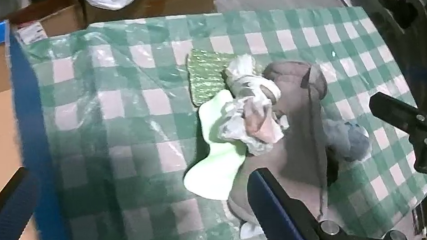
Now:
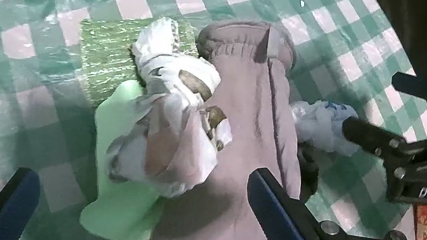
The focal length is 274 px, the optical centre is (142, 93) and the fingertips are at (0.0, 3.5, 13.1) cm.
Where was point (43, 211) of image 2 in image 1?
[157, 171]
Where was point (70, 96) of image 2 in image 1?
[180, 98]
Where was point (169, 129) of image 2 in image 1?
[257, 113]
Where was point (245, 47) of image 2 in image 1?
[295, 77]
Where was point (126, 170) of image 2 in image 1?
[233, 133]
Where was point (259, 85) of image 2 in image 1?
[303, 102]
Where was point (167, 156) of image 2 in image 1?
[257, 127]
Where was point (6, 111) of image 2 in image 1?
[135, 101]
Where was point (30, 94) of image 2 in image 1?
[152, 92]
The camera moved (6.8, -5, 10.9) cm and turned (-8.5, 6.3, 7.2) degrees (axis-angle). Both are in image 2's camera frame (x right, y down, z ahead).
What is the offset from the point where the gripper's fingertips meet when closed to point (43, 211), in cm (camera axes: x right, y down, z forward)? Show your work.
In image 1: (157, 171)
Lens distortion: too large to triangulate
Depth by eye ≈ 18.6 cm
Right of the camera ≈ -7.6 cm
Down from the camera ≈ 9.0 cm
From the fingertips = (right, down, depth) − fingertips = (-7.6, 9.0, 18.6) − (0.0, 3.5, 13.1) = (-7.6, 5.5, 5.5) cm
Between the fingers? no
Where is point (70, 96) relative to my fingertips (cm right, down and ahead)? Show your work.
In image 1: (180, 98)
Lens distortion: small
Corrected for the turn = (180, 98) rotated by (8.5, -6.3, -7.2) degrees = (148, 54)
Shift in x = 148 − 70 = 78 px
Pixels from centre = 148 − 142 = 6 px
Depth = (focal length × move right − pixels from centre × move ahead) ÷ shift = (274 × 6.8 − 6 × 10.9) ÷ 78 = (1863.2 − 65.4) ÷ 78 = 1797.8 ÷ 78 = 23.0 cm
Right of the camera = (x − centre x) × depth ÷ focal length = (70 − 142) × 23.0 ÷ 274 = -6.0 cm
Down from the camera = (y − centre y) × depth ÷ focal length = (96 − 93) × 23.0 ÷ 274 = 0.3 cm
From the fingertips = (right, down, depth) − fingertips = (-6.0, 0.3, 23.0) − (0.0, 3.5, 13.1) = (-6.0, -3.2, 9.9) cm
Between the fingers? no
